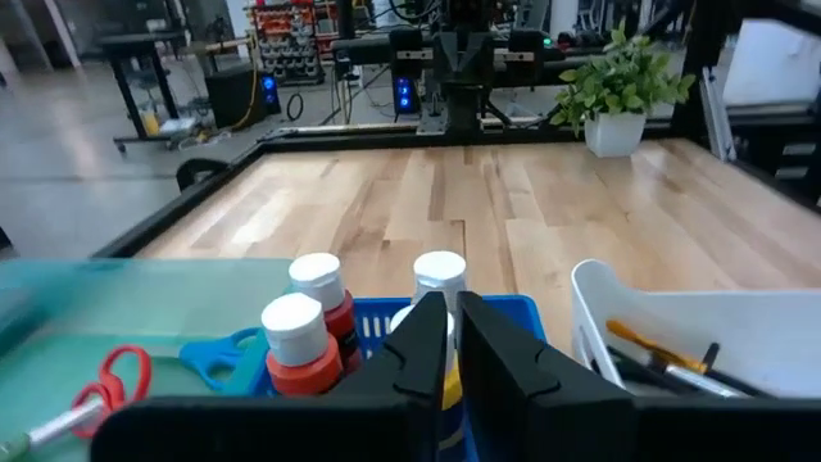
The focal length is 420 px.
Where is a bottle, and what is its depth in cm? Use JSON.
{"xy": [303, 361], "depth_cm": 18.3}
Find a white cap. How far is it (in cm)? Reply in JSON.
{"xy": [291, 313], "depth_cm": 18.5}
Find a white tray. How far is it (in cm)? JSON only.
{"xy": [762, 325], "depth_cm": 24.9}
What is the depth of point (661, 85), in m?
0.535
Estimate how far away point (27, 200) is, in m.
2.994
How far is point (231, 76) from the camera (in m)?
4.300
